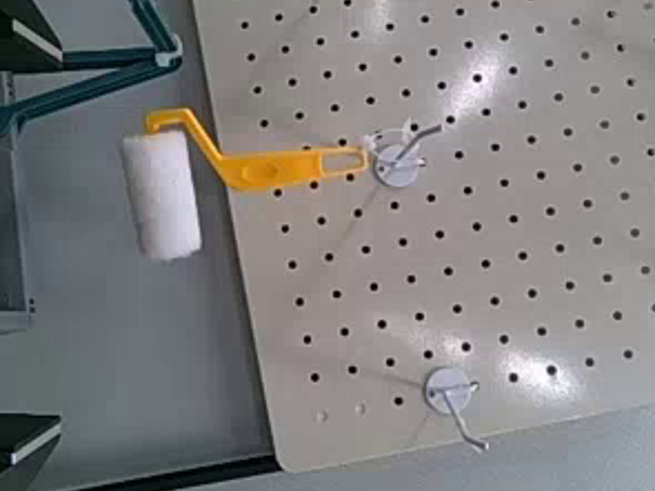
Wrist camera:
If I'm looking through this camera, how far away is pixel (398, 469) (metres)? Return JSON.

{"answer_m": 0.380}

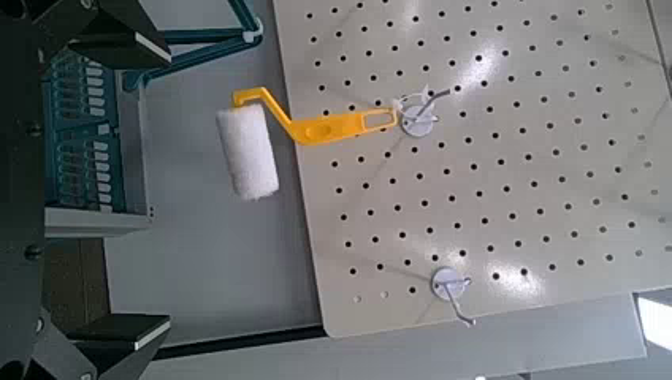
If I'm looking through this camera, how far away is pixel (389, 320) (metres)? Return JSON.

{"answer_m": 0.355}

